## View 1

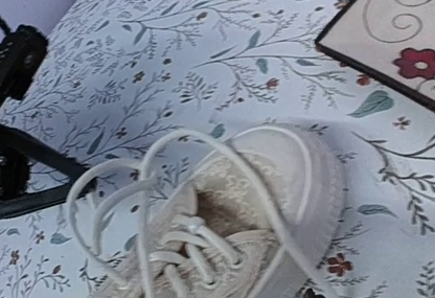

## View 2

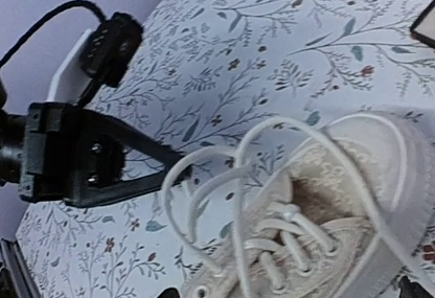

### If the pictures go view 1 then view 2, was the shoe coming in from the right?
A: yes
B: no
B

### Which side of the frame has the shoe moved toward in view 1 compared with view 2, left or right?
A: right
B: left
B

